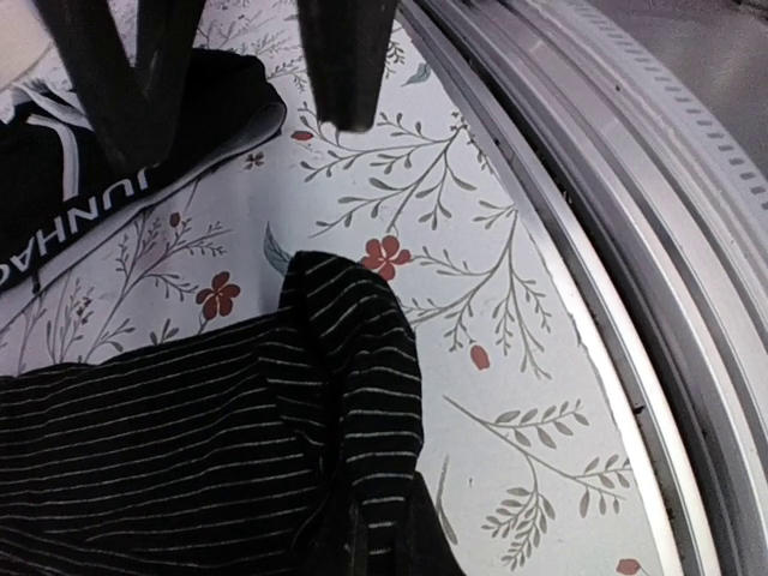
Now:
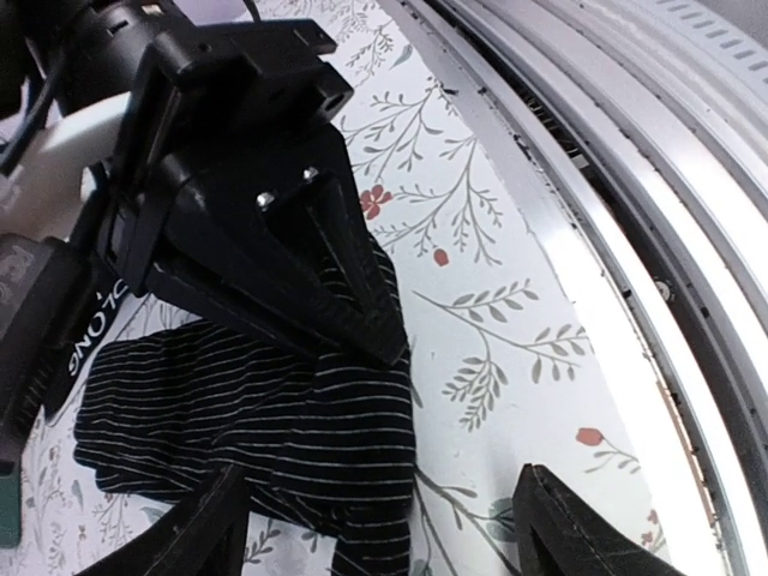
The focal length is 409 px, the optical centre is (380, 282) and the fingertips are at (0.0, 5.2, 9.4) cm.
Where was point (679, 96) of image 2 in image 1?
[711, 222]
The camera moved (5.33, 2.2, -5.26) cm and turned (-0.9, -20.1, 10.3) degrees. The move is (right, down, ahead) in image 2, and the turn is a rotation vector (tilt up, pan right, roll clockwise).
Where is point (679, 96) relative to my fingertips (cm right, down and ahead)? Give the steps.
Match in image 1: (711, 222)
Lens distortion: too large to triangulate
Depth: about 14.0 cm
Right of the camera: about 13.8 cm
Down from the camera: about -8.5 cm
From the fingertips = (right, down, depth) - fingertips = (13.8, -8.5, 14.0) - (0.0, 5.2, 9.4) = (13.8, -13.7, 4.6) cm
Is that point where the fingertips would close? no
